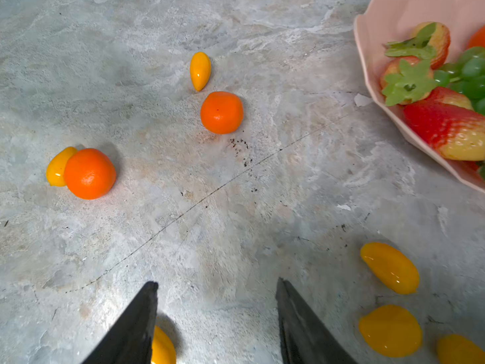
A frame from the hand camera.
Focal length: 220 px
the tangerine at pixel x=90, y=171 lateral offset from jaws:
11 cm left
approach-axis distance from fingertips to the tangerine at pixel x=90, y=171:
11 cm
